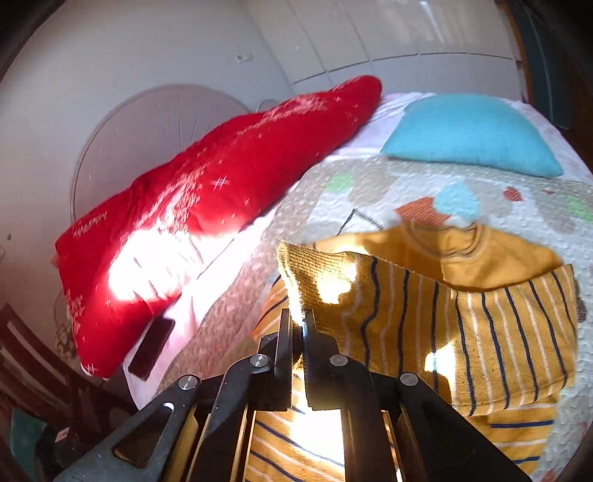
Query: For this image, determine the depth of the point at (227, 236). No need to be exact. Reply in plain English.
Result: The camera is 51 centimeters from the point at (227, 236).
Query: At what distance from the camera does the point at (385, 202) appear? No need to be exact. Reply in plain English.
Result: The point at (385, 202) sits about 40 centimeters away.
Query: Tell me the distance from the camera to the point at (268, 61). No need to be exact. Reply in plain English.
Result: Estimated at 158 centimeters.
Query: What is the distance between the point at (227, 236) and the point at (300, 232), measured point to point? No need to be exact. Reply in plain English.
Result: Around 18 centimeters, point to point.
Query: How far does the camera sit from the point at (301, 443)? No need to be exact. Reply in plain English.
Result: Close to 19 centimeters.
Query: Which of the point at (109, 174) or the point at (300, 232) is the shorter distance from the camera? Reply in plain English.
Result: The point at (300, 232) sits closer.
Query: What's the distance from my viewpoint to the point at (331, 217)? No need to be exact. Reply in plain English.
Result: Looks like 44 centimeters.
